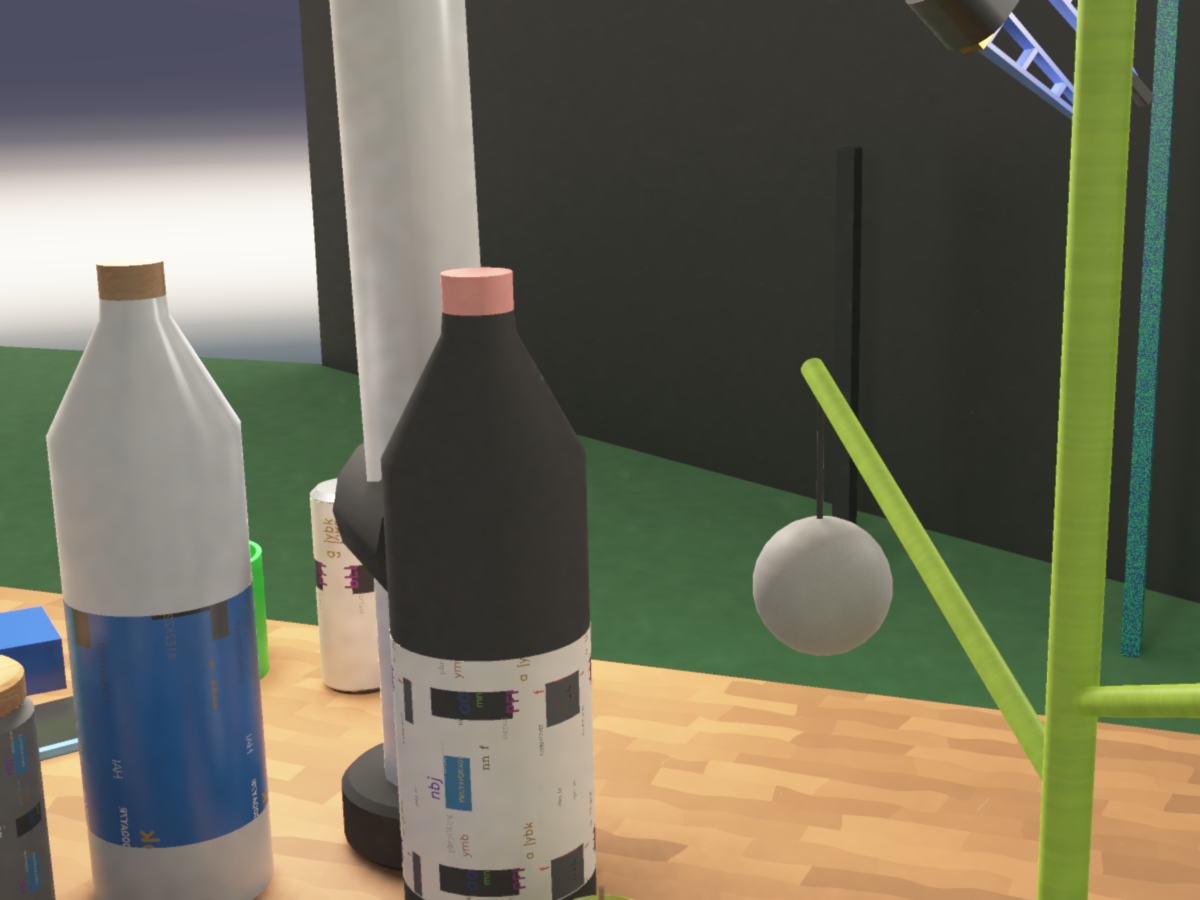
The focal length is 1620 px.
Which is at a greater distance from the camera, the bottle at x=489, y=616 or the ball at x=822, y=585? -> Probably the bottle.
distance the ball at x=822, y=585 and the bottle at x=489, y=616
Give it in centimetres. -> I get 17.7 cm.
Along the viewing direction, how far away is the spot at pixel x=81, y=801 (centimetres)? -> Somewhere near 90.7 cm.
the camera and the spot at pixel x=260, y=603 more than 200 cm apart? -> No.
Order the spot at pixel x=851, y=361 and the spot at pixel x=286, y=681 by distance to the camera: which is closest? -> Should be the spot at pixel x=286, y=681.
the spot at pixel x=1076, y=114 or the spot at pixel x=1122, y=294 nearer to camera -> Closer: the spot at pixel x=1076, y=114
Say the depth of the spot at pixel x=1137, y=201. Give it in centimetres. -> Maybe 318.7 cm.
